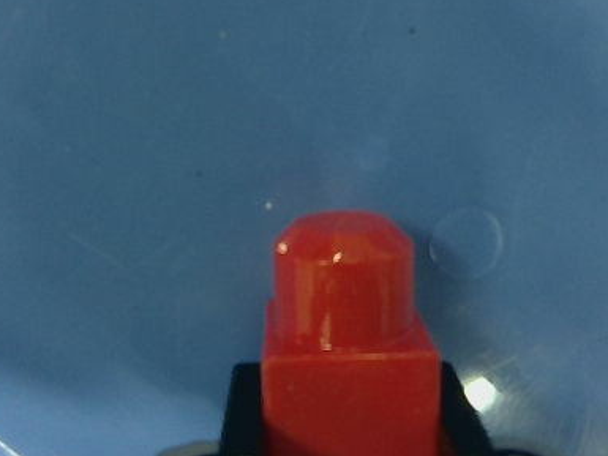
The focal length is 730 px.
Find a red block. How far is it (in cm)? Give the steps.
Pixel: (349, 370)
Edge pixels: (262, 366), (439, 366)
Apparent size = 439 − 262 = 177 px
Physical size ≈ 3.1 cm
Distance = focal length × physical size ÷ apparent size = 730 × 3.1 ÷ 177 = 12.8 cm
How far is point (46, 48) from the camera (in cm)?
14.7
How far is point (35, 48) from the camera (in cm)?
14.7
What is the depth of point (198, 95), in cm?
15.0
